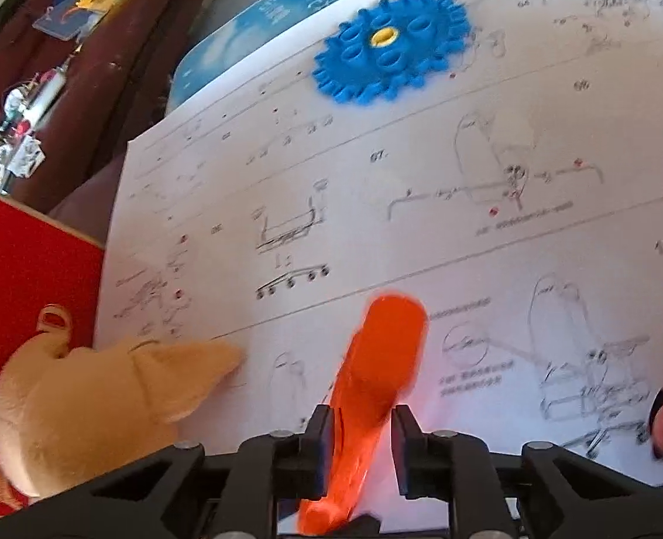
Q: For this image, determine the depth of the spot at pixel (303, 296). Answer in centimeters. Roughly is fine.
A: 25cm
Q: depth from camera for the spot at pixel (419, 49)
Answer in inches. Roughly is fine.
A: 11in
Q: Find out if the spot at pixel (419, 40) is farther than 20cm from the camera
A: yes
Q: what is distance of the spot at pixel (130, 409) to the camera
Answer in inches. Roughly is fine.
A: 9in
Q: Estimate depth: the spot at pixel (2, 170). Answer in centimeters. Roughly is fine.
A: 118cm
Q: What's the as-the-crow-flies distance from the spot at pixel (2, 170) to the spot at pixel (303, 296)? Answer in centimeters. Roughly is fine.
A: 150cm
